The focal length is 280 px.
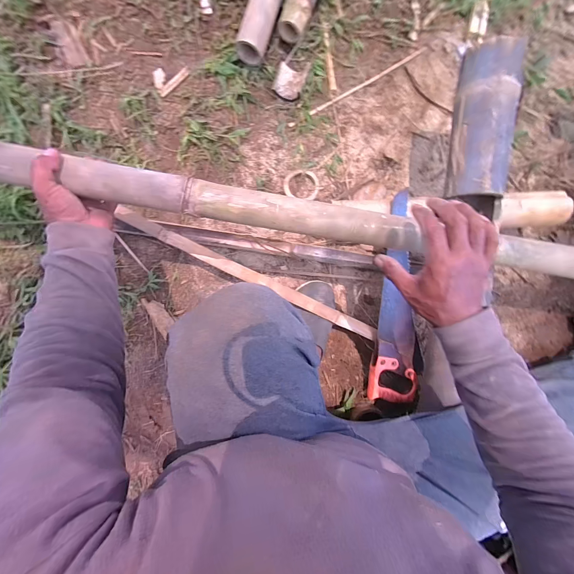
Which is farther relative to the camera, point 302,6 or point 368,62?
point 368,62

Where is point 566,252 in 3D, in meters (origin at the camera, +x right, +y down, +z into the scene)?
(0.454, -0.057, 0.460)

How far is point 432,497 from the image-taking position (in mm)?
407

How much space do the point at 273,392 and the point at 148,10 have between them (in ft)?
2.967

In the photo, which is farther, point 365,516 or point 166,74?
point 166,74

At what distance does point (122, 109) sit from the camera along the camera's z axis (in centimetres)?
64.9

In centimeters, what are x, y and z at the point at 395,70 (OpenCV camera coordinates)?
(26.9, -53.6, 70.1)

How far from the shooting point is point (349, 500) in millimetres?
227

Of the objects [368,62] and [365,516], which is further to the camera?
[368,62]

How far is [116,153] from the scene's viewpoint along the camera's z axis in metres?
0.637

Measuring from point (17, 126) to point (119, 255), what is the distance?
36.2 cm

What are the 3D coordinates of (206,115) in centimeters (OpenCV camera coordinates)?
(-18.7, -39.9, 65.7)

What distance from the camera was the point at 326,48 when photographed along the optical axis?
26.32 inches

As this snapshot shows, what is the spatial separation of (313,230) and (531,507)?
392 mm

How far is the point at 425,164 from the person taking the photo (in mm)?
692

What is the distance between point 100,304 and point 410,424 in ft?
1.674

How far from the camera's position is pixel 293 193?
0.676 meters

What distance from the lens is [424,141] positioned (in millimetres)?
694

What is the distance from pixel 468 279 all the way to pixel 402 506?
24.2cm

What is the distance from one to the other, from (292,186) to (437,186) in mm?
349

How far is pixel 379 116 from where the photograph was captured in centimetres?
69.0

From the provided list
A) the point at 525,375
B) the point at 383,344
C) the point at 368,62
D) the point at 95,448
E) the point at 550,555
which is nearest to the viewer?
the point at 95,448

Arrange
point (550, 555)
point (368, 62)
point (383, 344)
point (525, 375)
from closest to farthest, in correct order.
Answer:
point (550, 555)
point (525, 375)
point (383, 344)
point (368, 62)
